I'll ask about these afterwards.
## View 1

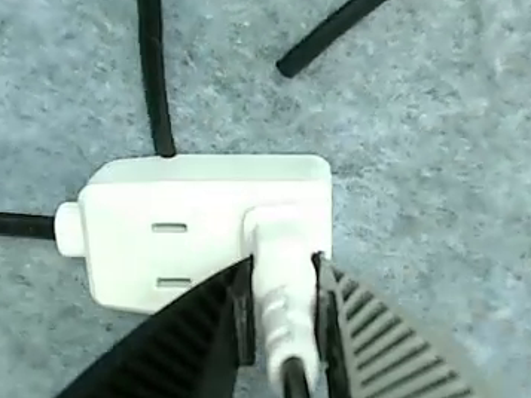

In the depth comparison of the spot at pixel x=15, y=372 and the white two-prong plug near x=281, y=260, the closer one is the white two-prong plug near x=281, y=260.
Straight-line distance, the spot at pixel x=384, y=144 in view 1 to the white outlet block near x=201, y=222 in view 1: 42 millimetres.
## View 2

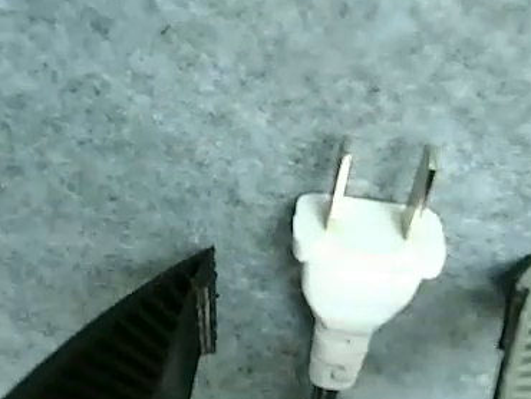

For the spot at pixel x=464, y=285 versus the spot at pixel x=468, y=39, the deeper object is the spot at pixel x=464, y=285.
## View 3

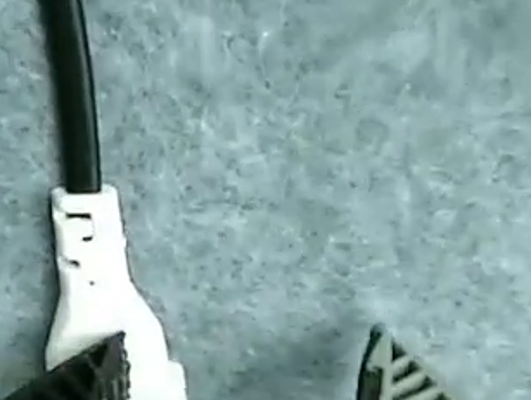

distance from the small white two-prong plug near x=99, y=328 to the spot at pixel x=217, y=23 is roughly 52 millimetres
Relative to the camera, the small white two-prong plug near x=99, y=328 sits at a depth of 124 millimetres.
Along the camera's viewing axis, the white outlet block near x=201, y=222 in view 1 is 138 millimetres out.
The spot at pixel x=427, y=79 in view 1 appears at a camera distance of 131 millimetres.
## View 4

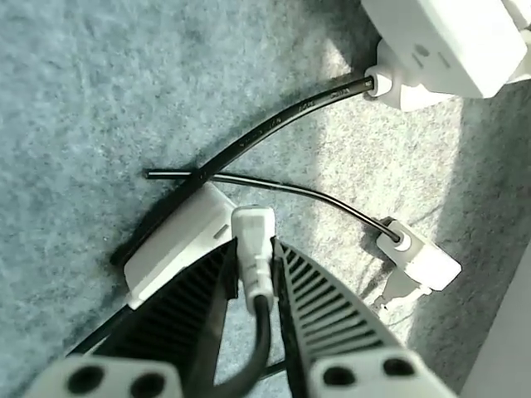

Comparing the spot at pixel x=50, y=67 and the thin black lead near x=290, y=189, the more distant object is the thin black lead near x=290, y=189.
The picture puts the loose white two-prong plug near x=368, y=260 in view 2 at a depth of 104 millimetres.
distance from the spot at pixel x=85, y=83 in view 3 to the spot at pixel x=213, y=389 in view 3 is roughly 59 millimetres
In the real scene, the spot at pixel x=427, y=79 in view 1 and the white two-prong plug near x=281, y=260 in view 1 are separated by 46 millimetres, point to point.
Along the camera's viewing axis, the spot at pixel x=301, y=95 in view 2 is 94 millimetres out.
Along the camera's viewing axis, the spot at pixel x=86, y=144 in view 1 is 144 millimetres out.
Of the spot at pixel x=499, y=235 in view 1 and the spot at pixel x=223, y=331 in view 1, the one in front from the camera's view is the spot at pixel x=223, y=331 in view 1.
